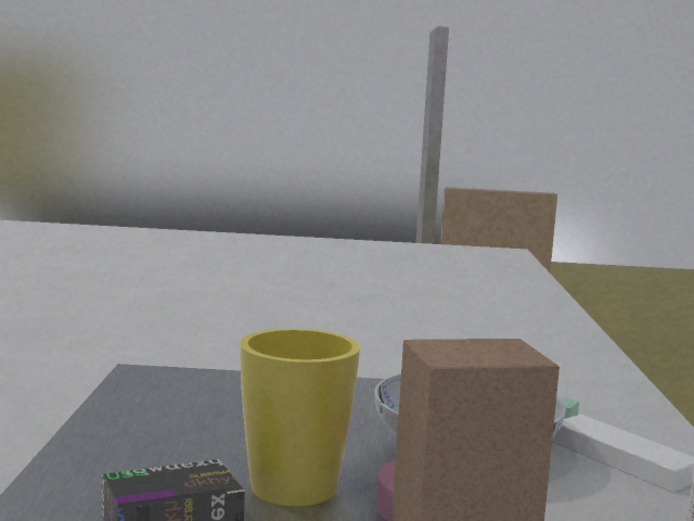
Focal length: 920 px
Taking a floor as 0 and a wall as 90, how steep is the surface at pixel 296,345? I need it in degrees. 87°.
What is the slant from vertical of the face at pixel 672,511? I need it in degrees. 90°.
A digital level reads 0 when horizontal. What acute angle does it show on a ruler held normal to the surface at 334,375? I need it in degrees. 3°.
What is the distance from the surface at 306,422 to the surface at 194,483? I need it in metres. 0.07 m.
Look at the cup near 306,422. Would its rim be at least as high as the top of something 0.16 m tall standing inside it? No.
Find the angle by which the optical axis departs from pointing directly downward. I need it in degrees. 79°.
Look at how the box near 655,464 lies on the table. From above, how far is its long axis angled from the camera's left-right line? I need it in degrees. 52°.
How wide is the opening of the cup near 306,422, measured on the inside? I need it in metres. 0.06 m.
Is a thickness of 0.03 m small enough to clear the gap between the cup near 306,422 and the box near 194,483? No.
